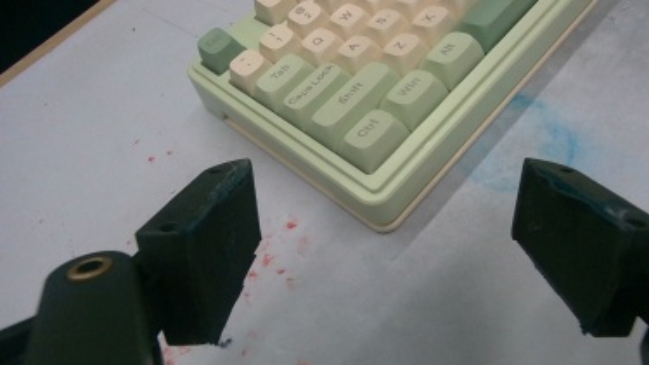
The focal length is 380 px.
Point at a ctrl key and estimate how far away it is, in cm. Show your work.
Position in the image: (220, 47)
Opposite edges: (205, 64), (229, 35)
Span in the image = √((229 − 205)² + (64 − 35)²) = 38 px
Physical span ≈ 1.9 cm
Distance from the camera = focal length × physical span ÷ span in the image = 380 × 1.9 ÷ 38 = 19.0 cm
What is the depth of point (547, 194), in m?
0.092
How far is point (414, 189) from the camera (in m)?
0.140
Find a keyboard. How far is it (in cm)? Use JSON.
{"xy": [362, 85], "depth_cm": 14.8}
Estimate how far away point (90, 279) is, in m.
0.068
